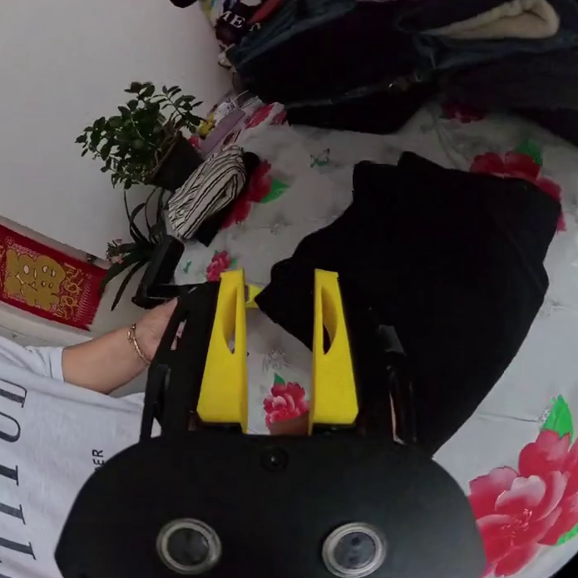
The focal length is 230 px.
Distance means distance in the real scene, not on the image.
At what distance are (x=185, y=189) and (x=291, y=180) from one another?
410mm

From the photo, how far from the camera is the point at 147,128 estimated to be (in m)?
0.605

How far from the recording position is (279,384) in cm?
32.1

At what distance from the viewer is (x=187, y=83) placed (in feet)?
2.825

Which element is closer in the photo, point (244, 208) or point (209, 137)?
point (244, 208)

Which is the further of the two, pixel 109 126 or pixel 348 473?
pixel 109 126

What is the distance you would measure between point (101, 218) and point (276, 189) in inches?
51.93

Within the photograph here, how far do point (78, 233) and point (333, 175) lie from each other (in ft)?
5.202

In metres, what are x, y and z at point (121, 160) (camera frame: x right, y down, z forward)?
(-0.577, -0.448, 0.600)

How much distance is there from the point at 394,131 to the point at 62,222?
1721mm

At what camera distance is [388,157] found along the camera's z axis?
1.073 ft

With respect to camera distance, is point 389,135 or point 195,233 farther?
point 195,233

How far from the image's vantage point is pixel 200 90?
918mm

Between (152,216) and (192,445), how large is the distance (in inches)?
58.20

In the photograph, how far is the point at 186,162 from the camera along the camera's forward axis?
69.8cm

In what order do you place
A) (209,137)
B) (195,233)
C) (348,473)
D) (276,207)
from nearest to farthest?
1. (348,473)
2. (276,207)
3. (195,233)
4. (209,137)

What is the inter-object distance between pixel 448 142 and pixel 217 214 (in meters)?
0.536

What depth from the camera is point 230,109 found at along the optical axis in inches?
30.95

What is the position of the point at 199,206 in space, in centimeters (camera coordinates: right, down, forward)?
(-22.1, -20.4, 52.9)

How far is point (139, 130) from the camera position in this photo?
0.582 metres

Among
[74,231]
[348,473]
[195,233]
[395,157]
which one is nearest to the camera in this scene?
[348,473]

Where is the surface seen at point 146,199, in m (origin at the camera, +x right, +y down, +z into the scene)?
(-0.827, -0.525, 1.144)

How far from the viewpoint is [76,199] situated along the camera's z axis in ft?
3.123
